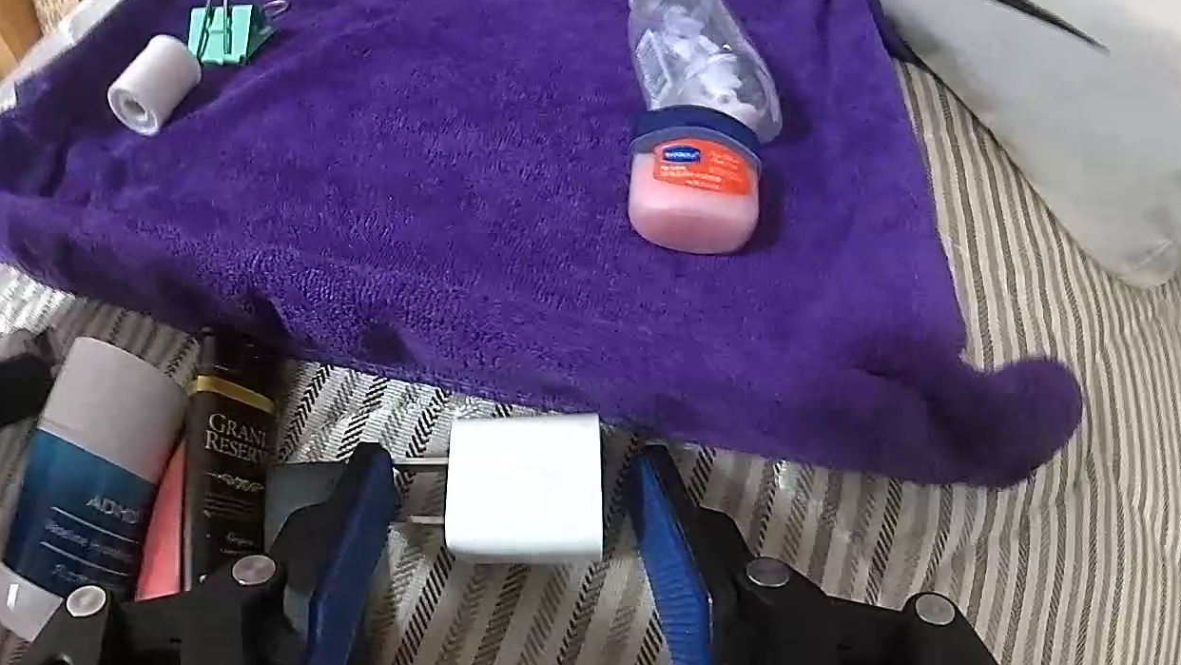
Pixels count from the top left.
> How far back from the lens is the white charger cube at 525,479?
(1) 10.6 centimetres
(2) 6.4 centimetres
1
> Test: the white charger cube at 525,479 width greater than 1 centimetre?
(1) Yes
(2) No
1
